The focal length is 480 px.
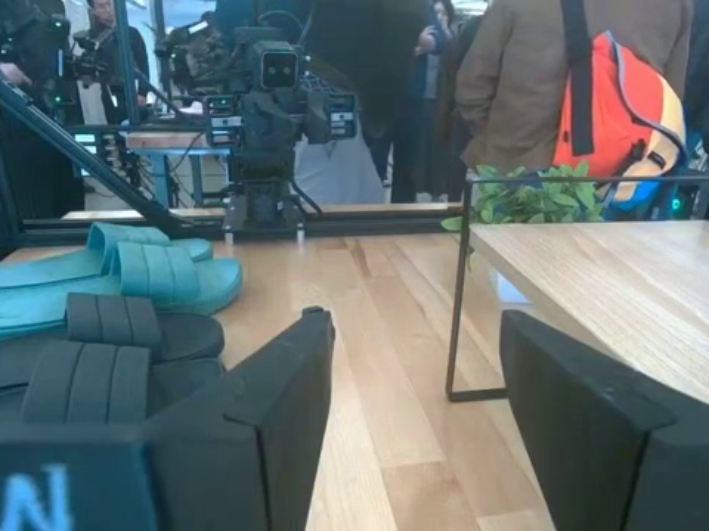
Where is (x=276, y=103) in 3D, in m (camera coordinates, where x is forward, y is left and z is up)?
(0.575, 0.092, 0.192)

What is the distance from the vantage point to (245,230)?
744mm

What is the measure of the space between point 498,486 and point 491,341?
0.188 m

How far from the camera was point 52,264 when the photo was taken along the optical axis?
558 mm

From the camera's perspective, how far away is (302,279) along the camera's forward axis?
2.015ft

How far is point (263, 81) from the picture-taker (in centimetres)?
58.2

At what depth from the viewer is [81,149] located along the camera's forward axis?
0.675 meters

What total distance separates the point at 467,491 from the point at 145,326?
0.896ft

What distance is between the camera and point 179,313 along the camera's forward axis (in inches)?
19.36

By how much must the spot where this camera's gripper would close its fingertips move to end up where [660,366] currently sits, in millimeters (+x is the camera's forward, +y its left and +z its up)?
(64, -99, -18)

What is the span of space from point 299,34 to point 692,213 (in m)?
0.491

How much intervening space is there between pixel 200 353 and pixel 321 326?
34.7cm

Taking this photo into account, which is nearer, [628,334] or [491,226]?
[628,334]

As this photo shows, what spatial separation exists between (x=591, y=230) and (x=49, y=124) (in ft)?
2.223

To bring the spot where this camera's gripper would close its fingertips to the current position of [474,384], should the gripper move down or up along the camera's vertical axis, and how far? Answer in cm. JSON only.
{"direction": "down", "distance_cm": 8.4}

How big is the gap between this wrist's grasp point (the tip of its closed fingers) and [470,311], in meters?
0.448

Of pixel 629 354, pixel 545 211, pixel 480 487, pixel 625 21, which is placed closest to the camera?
pixel 629 354

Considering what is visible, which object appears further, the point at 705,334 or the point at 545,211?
the point at 545,211

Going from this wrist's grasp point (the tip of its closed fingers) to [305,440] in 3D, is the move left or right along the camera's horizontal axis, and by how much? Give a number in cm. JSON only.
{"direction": "left", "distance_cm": 2.3}

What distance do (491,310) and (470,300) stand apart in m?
0.031

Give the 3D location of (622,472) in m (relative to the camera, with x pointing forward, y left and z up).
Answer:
(0.063, -0.036, -0.028)

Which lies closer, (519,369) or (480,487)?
(519,369)

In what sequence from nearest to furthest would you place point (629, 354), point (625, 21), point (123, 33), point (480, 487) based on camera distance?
1. point (629, 354)
2. point (480, 487)
3. point (625, 21)
4. point (123, 33)

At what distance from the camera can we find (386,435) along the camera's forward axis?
0.352 metres

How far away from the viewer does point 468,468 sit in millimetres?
323

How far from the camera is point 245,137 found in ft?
1.856

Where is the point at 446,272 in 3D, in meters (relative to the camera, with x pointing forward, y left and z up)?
(0.647, -0.124, -0.009)
